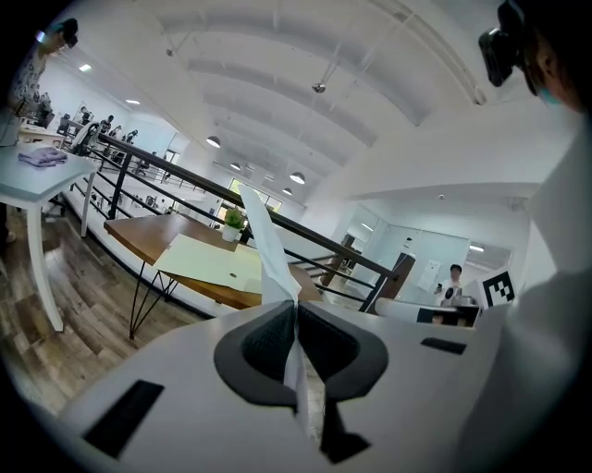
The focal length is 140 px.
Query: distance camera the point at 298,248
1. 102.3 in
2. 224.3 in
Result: 1
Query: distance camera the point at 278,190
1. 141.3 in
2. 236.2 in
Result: 2
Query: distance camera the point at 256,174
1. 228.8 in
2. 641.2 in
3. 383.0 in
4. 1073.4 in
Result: 1
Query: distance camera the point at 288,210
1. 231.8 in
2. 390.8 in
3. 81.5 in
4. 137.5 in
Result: 1
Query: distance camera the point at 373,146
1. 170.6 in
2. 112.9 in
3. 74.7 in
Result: 2
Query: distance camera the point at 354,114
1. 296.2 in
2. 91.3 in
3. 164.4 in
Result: 2
